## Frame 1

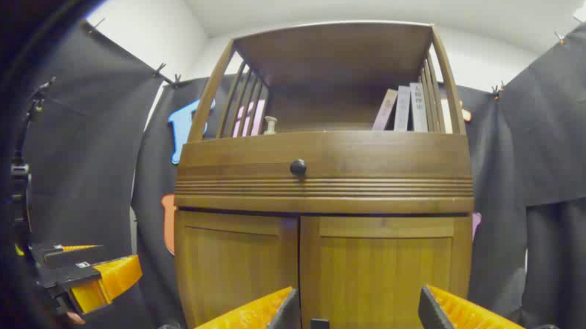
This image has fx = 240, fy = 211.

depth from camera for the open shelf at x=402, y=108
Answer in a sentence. The distance from the camera to the open shelf at x=402, y=108 is 24.5 in.
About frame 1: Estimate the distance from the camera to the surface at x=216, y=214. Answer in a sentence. From the lens, the surface at x=216, y=214 is about 16.3 in away.
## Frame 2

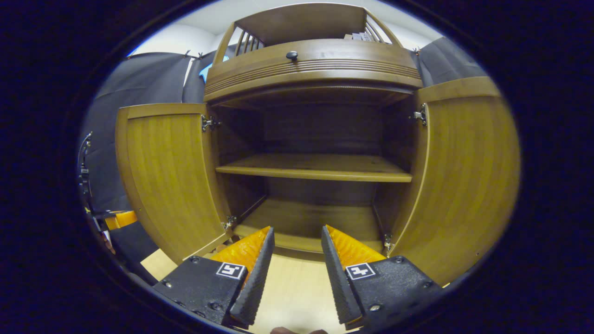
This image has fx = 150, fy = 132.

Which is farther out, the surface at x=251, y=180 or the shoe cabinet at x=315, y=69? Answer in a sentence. Given the surface at x=251, y=180 and the shoe cabinet at x=315, y=69, the farther one from the lens is the surface at x=251, y=180.
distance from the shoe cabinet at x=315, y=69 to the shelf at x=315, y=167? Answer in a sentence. distance from the shoe cabinet at x=315, y=69 to the shelf at x=315, y=167 is roughly 10.5 in
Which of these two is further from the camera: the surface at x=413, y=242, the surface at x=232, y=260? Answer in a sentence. Depth comparison of the surface at x=413, y=242 and the surface at x=232, y=260: the farther is the surface at x=413, y=242.
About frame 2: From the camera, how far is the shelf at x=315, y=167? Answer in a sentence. Along the camera's viewing axis, the shelf at x=315, y=167 is 15.0 in out.
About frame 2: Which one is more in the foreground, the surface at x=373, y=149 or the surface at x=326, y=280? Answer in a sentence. Checking the surface at x=373, y=149 against the surface at x=326, y=280, the one with less depth is the surface at x=326, y=280.
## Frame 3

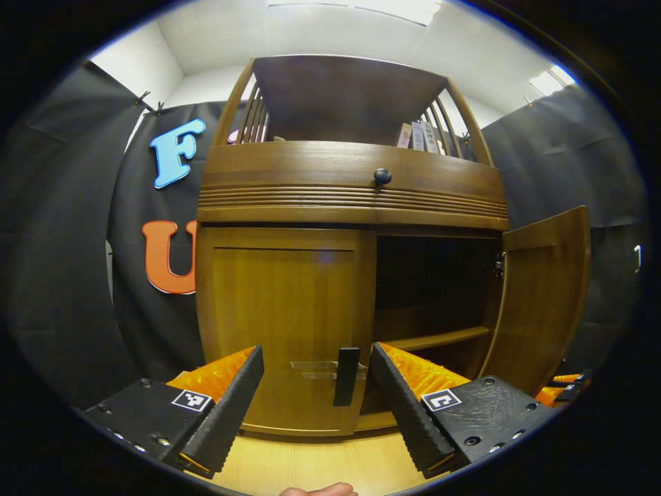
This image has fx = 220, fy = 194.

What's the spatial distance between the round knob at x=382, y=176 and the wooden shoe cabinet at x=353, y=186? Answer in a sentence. As the crow flies, the round knob at x=382, y=176 to the wooden shoe cabinet at x=353, y=186 is 1.8 in.
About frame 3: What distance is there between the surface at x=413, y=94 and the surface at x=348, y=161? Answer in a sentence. The Euclidean distance from the surface at x=413, y=94 to the surface at x=348, y=161 measures 21.8 in.
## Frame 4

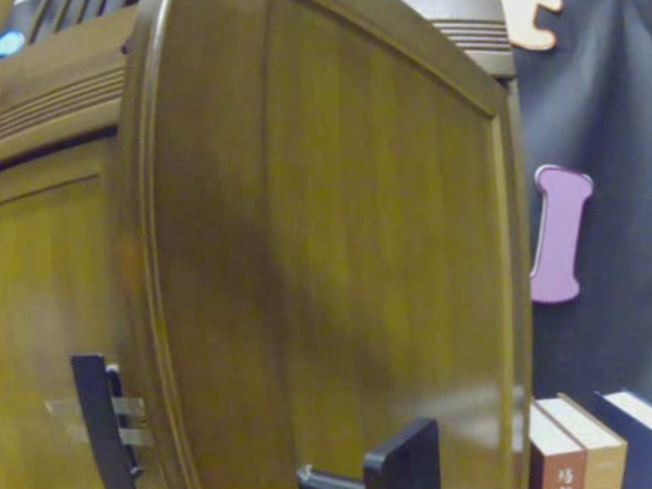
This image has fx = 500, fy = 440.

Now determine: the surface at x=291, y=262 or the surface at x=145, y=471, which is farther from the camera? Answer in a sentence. Of the surface at x=291, y=262 and the surface at x=145, y=471, the one with the larger depth is the surface at x=145, y=471.
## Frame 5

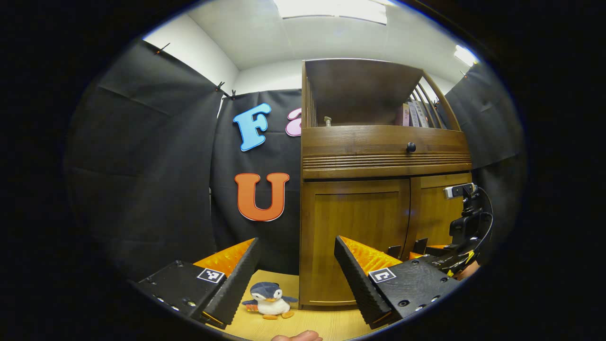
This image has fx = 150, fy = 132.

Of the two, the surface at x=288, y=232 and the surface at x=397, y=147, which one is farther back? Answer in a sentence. Ranking the surface at x=288, y=232 and the surface at x=397, y=147 by depth, the farther comes out as the surface at x=288, y=232.
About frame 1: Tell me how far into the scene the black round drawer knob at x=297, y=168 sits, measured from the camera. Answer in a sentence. The camera sees the black round drawer knob at x=297, y=168 at a depth of 14.7 in.
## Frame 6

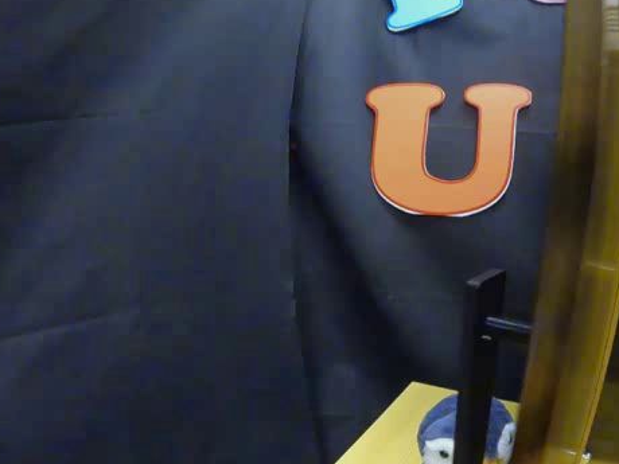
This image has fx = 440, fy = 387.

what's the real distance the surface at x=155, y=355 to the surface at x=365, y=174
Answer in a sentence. The distance from the surface at x=155, y=355 to the surface at x=365, y=174 is 19.8 in.
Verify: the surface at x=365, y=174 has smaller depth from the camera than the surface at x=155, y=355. no
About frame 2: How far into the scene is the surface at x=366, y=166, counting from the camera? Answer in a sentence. Measured from the camera, the surface at x=366, y=166 is 15.0 in away.
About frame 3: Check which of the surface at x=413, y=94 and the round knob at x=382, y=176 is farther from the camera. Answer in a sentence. Checking the surface at x=413, y=94 against the round knob at x=382, y=176, the farther from the camera turns out to be the surface at x=413, y=94.
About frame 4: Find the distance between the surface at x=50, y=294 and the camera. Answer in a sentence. The z-distance from the camera to the surface at x=50, y=294 is 14.1 in.
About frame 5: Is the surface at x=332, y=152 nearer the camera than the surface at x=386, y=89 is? yes
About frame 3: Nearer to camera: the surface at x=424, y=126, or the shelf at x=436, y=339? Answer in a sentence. Of the surface at x=424, y=126 and the shelf at x=436, y=339, the one in front from the camera's view is the shelf at x=436, y=339.
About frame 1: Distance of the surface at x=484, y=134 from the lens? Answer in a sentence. The distance between the camera and the surface at x=484, y=134 comes out to 34.4 in.
